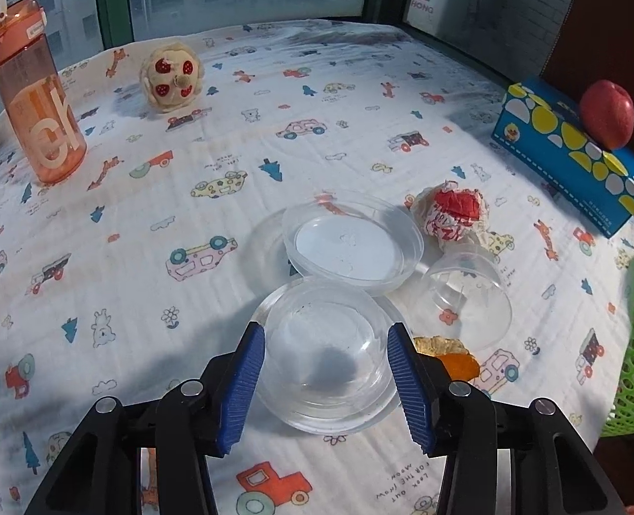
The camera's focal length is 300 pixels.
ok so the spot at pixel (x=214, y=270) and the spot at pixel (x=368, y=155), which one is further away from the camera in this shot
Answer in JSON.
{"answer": "spot at pixel (x=368, y=155)"}
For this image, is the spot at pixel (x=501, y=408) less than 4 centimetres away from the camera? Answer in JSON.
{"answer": false}
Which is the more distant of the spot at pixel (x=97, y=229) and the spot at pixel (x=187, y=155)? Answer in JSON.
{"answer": "spot at pixel (x=187, y=155)"}
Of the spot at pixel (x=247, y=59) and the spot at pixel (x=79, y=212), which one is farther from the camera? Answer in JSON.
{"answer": "spot at pixel (x=247, y=59)"}
